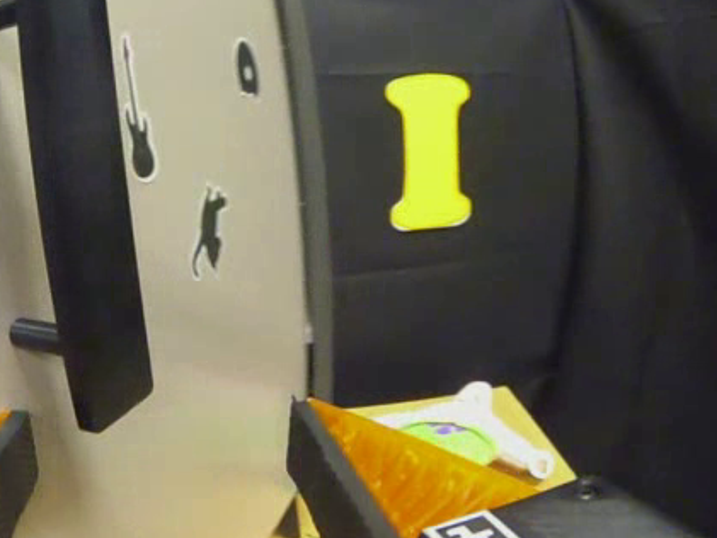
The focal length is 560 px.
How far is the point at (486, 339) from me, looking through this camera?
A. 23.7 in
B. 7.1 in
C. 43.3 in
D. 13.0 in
C.
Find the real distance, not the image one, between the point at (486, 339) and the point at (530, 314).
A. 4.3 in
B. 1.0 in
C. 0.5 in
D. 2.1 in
A.
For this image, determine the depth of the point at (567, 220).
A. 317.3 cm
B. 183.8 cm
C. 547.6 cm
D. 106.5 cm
D.
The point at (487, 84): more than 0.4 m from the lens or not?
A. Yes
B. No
A.
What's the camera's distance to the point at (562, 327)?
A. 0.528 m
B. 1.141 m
B.
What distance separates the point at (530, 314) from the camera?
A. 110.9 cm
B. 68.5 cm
A.
